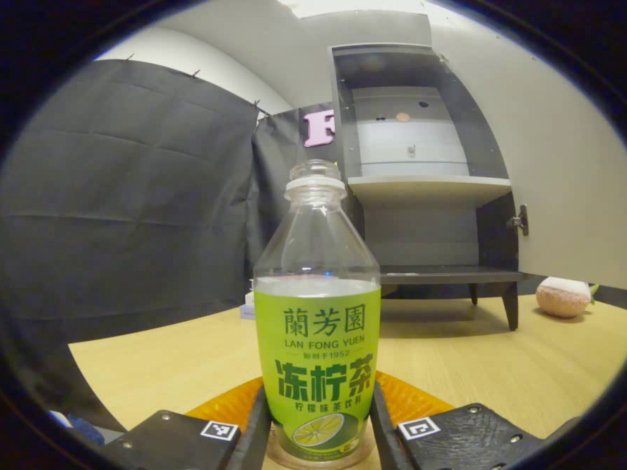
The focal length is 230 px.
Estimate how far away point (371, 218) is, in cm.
68.0
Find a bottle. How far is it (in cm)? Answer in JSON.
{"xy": [315, 269], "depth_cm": 9.0}
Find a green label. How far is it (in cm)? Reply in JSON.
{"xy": [318, 332], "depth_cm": 8.3}
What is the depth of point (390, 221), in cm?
66.3
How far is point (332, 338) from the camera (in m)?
0.083
